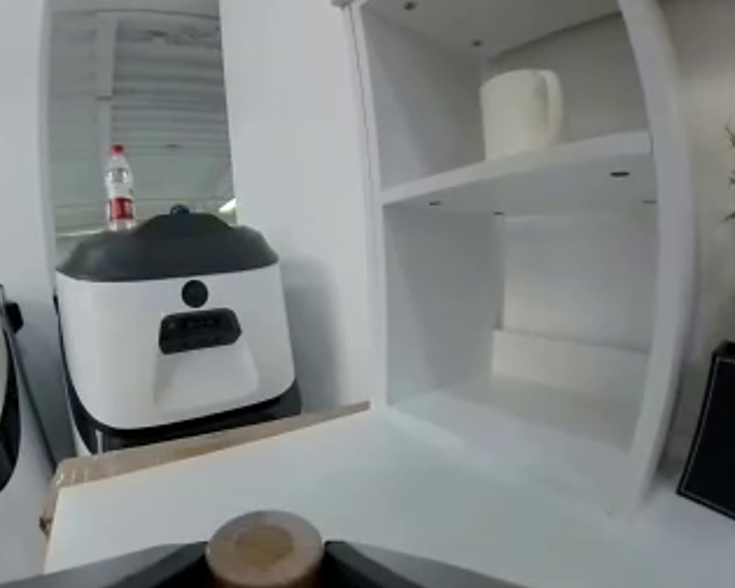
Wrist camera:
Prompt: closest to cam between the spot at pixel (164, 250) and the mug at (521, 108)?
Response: The mug at (521, 108).

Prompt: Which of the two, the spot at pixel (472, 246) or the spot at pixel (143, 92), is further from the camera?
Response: The spot at pixel (143, 92).

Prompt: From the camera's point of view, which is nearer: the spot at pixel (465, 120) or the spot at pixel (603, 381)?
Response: The spot at pixel (603, 381).

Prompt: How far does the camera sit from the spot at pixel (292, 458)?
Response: About 30.2 cm.

